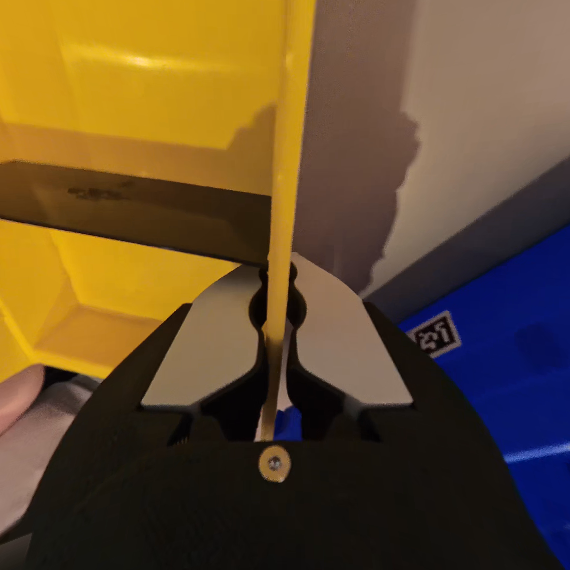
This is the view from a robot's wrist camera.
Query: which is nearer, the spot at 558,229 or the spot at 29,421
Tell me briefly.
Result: The spot at 558,229, by the look of it.
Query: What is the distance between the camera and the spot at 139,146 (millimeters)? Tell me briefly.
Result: 156 millimetres.
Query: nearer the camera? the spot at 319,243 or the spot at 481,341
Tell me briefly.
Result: The nearer one is the spot at 481,341.
